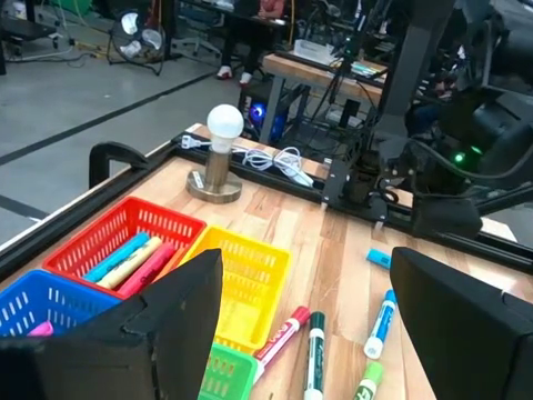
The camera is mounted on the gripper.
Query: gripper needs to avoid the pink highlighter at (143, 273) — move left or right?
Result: right
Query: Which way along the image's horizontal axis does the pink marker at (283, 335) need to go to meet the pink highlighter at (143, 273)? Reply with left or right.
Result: left
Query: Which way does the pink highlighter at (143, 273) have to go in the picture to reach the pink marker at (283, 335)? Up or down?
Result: down
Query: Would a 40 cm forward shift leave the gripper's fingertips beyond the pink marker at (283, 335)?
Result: yes
